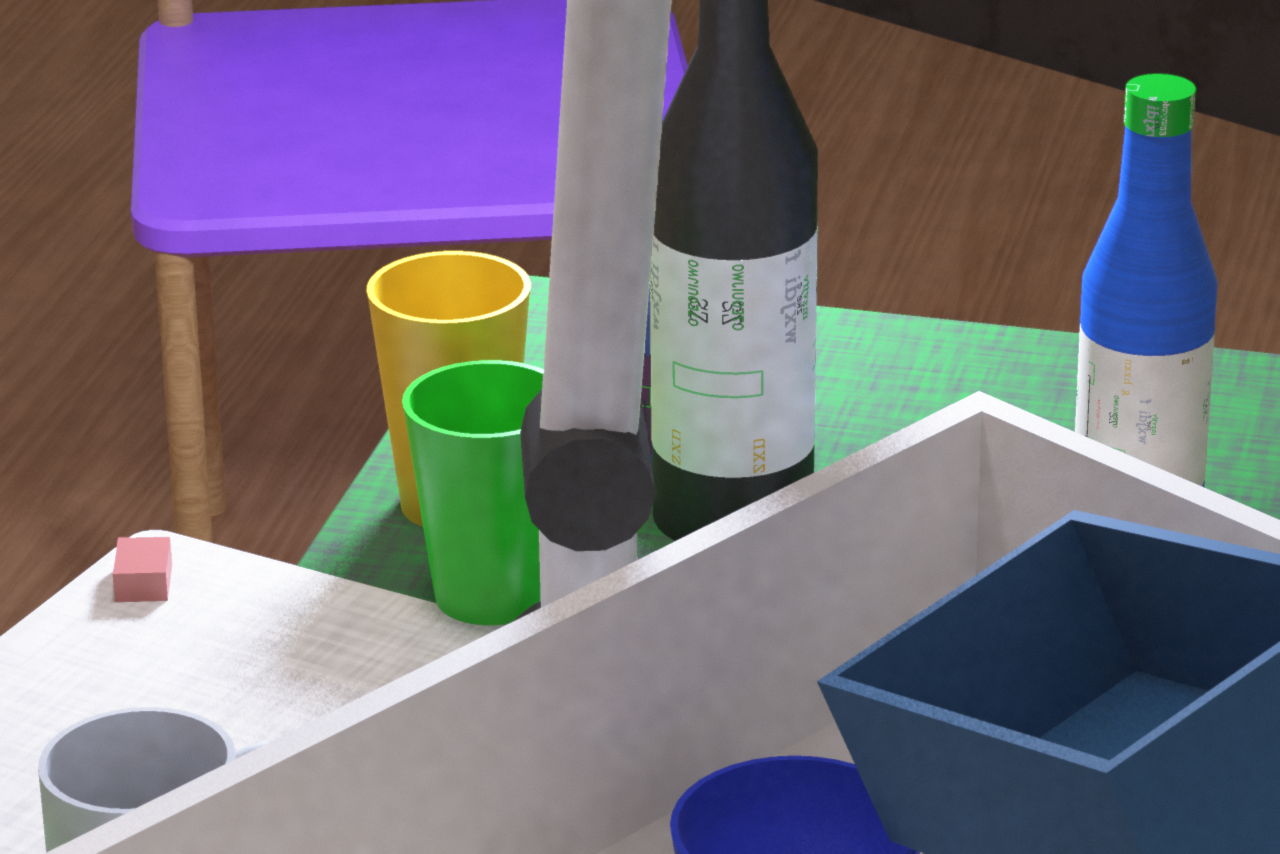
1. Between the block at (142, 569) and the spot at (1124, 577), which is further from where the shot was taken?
The block at (142, 569).
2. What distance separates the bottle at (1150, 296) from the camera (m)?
1.74 meters.
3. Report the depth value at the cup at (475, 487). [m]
1.73 meters.
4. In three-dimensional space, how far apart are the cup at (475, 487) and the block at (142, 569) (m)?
0.17 meters.
